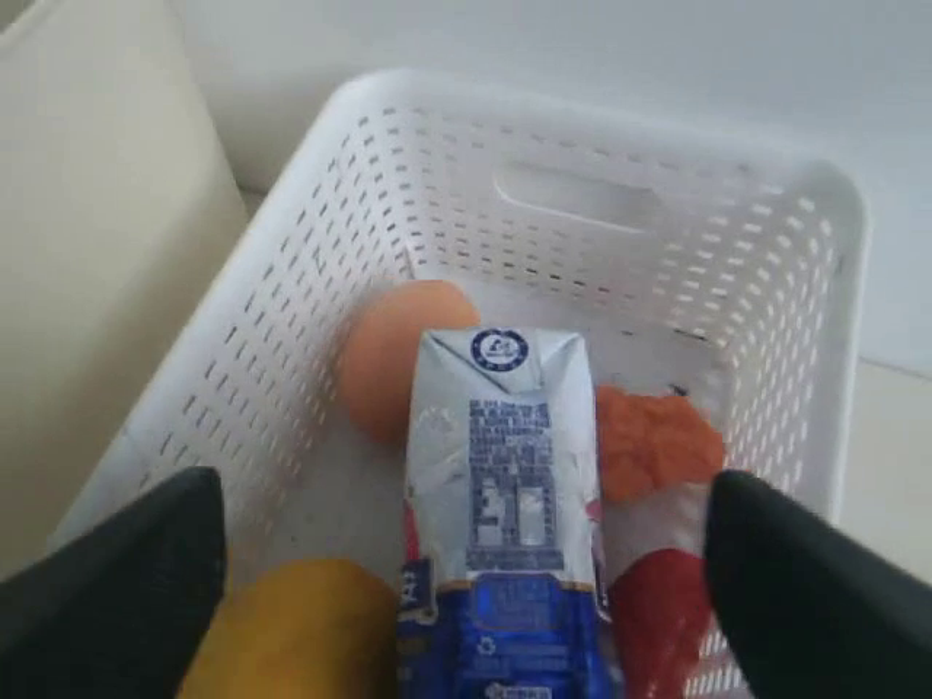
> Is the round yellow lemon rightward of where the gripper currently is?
no
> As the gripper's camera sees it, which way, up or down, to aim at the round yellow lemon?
Camera frame says down.
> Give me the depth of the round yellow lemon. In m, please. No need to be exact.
Roughly 0.17 meters from the viewpoint.
